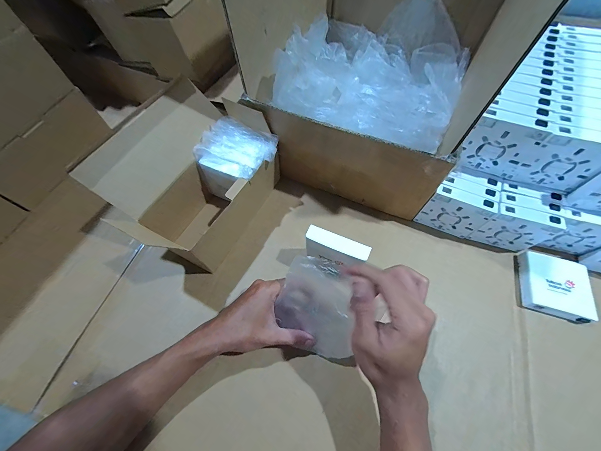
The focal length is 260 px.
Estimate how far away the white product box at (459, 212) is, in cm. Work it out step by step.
Edge pixels: (413, 221), (494, 214)
Real size ≈ 12.8 cm
Size in the image = √((494 − 413)² + (221 − 214)²) = 81 px
Depth = focal length × real size ÷ size in the image = 260 × 12.8 ÷ 81 = 41.1 cm
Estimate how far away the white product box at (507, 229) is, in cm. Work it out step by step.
Edge pixels: (465, 210), (565, 229)
Real size ≈ 15.6 cm
Size in the image = √((565 − 465)² + (229 − 210)²) = 102 px
Depth = focal length × real size ÷ size in the image = 260 × 15.6 ÷ 102 = 39.8 cm
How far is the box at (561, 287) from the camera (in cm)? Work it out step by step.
Edge pixels: (516, 256), (597, 320)
Real size ≈ 15.5 cm
Size in the image = √((597 − 516)² + (320 − 256)²) = 103 px
Depth = focal length × real size ÷ size in the image = 260 × 15.5 ÷ 103 = 39.1 cm
